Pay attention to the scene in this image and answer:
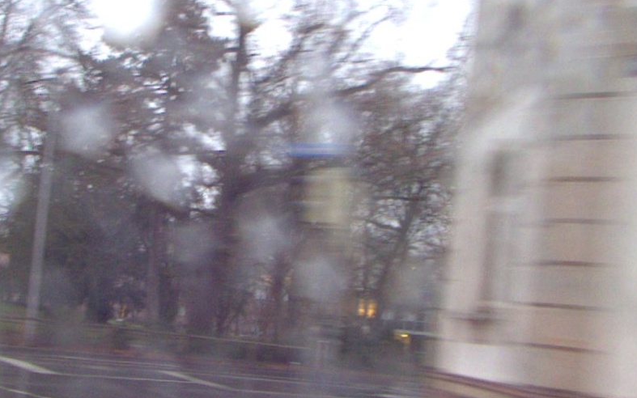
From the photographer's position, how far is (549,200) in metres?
9.01

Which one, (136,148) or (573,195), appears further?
(136,148)

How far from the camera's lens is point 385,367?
33.6m

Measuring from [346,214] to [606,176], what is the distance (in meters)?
2.61

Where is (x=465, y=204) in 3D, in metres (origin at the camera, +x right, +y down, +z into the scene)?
(2.06, 0.11, 12.17)

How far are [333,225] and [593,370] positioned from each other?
9.77ft

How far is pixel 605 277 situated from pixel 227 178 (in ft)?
80.6

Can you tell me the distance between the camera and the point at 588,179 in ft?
29.1

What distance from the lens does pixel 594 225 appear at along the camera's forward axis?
8.75 metres

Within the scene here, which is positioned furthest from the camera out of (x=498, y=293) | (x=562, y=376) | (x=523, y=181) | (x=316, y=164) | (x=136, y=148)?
(x=136, y=148)

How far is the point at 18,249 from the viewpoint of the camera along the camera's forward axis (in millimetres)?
40660

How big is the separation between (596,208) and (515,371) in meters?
1.87

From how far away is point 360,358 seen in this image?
1306 inches

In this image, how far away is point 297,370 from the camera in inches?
1176

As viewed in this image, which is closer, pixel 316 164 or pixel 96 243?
pixel 316 164

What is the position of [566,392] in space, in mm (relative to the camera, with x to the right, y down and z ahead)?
(2502, 1928, 8533)

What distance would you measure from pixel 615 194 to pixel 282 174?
21.7m

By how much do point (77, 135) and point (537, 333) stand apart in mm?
20787

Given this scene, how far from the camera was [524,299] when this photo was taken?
9179 mm

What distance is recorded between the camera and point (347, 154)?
893cm

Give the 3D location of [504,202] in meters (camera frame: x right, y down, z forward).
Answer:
(2.39, 0.09, 11.19)

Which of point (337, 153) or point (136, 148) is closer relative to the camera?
point (337, 153)

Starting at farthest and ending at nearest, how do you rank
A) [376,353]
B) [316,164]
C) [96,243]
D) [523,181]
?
[96,243] → [376,353] → [523,181] → [316,164]
